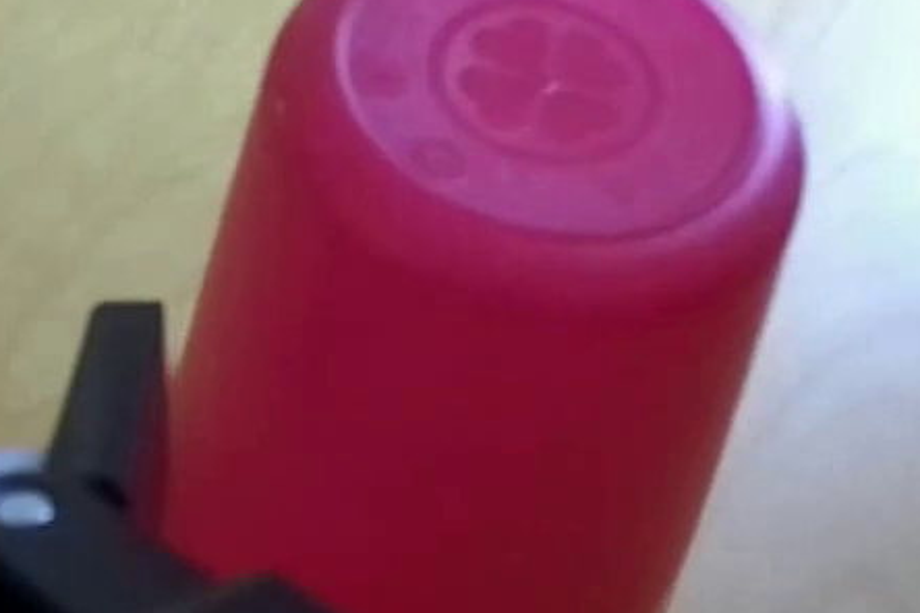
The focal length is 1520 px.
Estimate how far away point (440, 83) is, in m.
0.15
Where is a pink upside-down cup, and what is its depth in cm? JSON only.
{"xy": [487, 373], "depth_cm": 14.6}
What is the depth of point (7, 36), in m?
0.27
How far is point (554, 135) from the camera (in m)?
0.15
